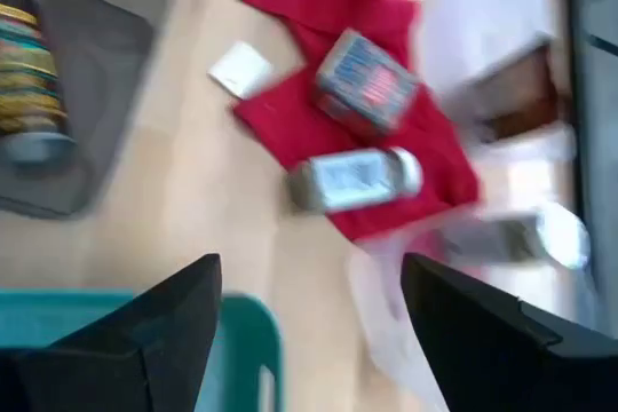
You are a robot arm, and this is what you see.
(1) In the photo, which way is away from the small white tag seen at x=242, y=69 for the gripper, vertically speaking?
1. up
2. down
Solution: 2. down
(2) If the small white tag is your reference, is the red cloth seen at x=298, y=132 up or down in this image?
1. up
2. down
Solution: 2. down
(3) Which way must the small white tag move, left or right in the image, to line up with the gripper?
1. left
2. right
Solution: 2. right
